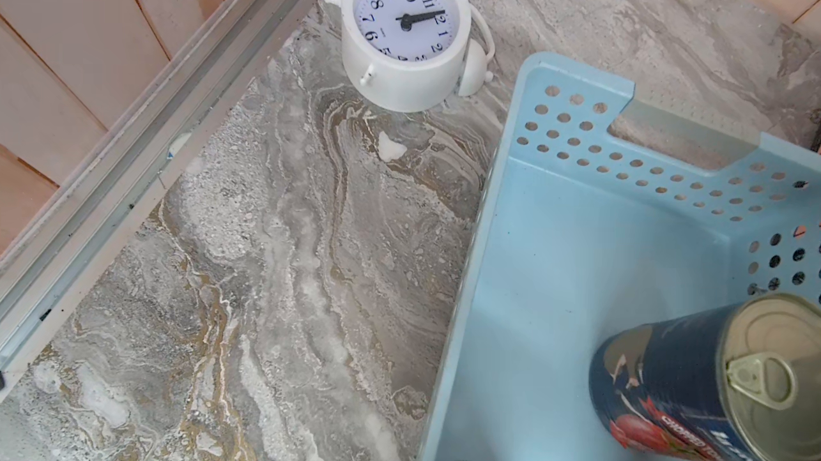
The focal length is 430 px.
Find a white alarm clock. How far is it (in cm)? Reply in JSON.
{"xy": [410, 53], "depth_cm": 27.8}
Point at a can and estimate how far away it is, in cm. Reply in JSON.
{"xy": [734, 386], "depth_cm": 17.2}
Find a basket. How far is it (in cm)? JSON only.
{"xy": [619, 237], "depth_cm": 30.8}
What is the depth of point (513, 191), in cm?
30.3
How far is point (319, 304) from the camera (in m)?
0.27
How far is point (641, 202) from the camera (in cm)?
31.6
